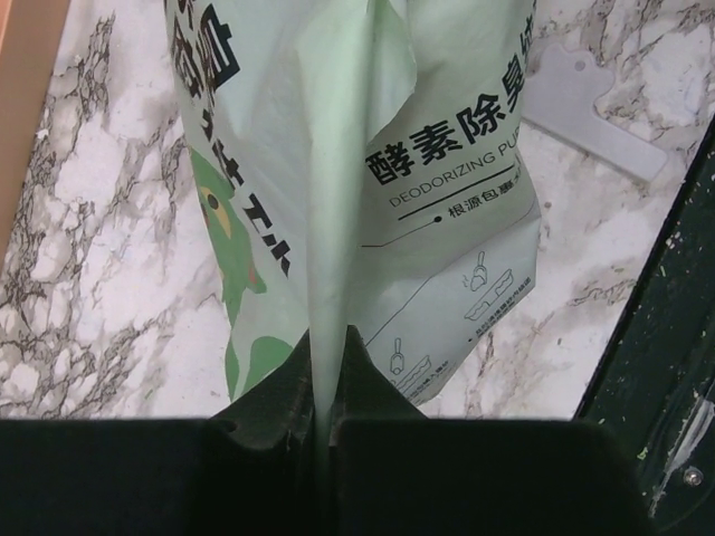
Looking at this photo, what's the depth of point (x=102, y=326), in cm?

I'd estimate 33.2 centimetres.

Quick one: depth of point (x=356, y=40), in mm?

About 91 millimetres.

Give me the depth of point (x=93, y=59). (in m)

It's about 0.317 metres away.

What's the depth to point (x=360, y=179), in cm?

Close to 9.7 centimetres.

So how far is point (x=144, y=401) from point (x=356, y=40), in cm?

About 31.6 centimetres.

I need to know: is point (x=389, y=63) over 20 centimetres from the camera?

No.

